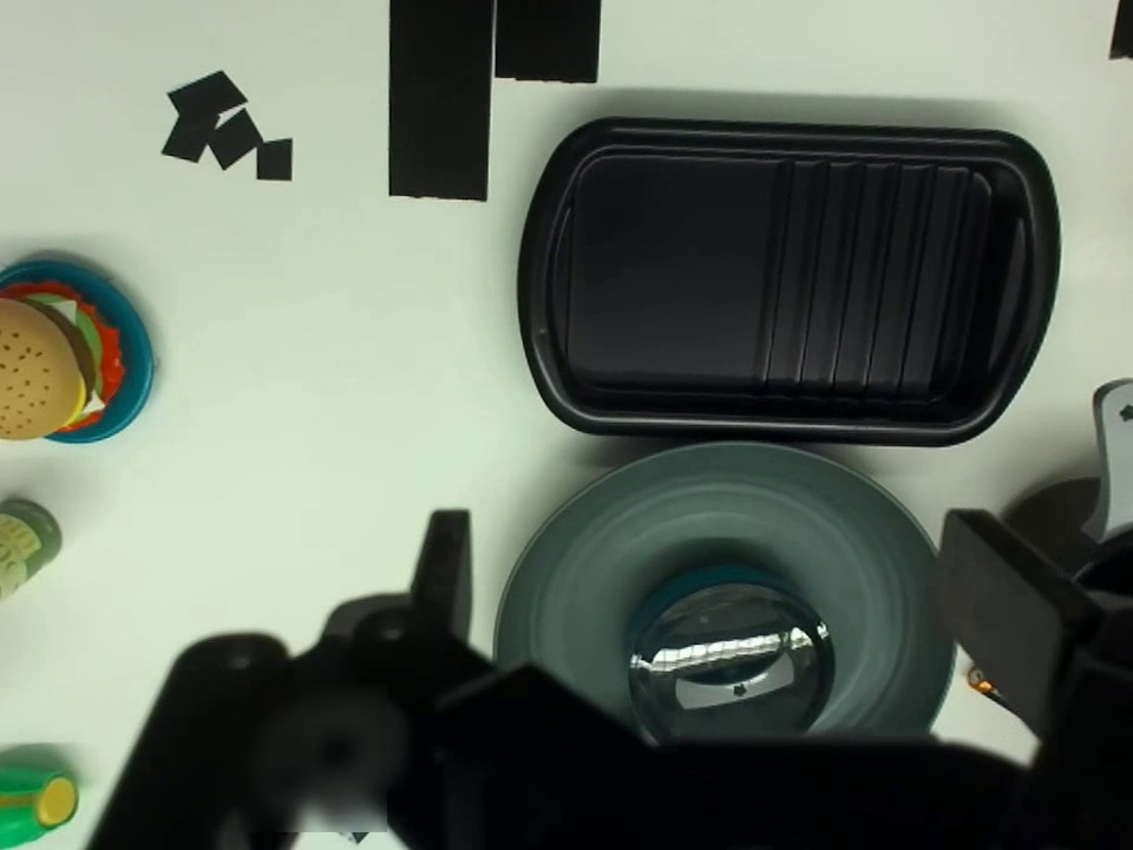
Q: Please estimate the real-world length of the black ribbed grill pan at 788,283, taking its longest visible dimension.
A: Approximately 25.7 cm.
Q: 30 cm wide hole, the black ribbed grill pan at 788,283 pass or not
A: Yes.
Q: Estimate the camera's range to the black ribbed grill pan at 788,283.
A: Approximately 44.3 cm.
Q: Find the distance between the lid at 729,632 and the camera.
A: Approximately 46.5 cm.
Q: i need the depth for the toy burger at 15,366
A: Approximately 40.7 cm.
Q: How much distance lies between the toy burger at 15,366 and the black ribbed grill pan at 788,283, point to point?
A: Approximately 37.8 cm.
